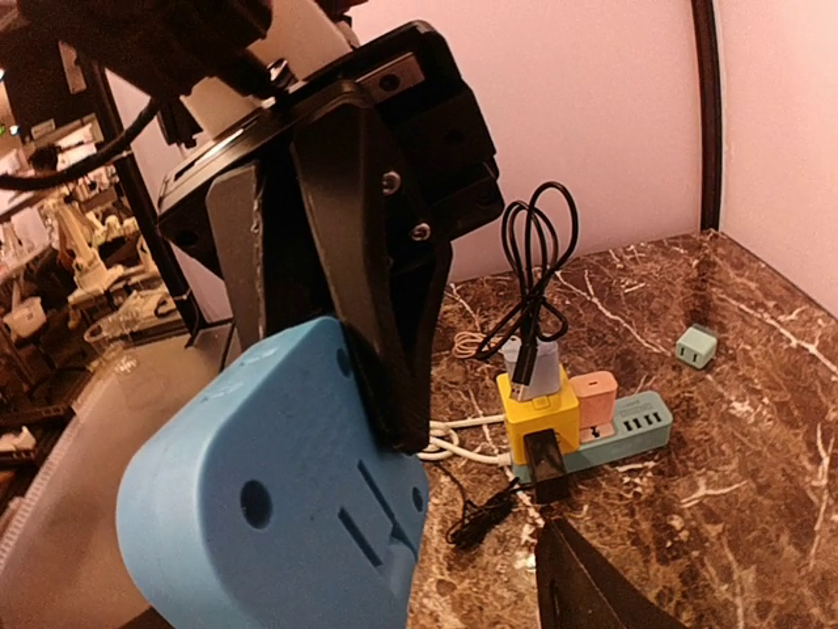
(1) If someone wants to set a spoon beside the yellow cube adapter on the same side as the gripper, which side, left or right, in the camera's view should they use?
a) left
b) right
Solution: a)
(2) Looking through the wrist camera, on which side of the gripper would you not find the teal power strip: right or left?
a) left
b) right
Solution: a)
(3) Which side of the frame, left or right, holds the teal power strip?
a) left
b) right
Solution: b)
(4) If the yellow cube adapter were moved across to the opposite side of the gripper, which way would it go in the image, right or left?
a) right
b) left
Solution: b)
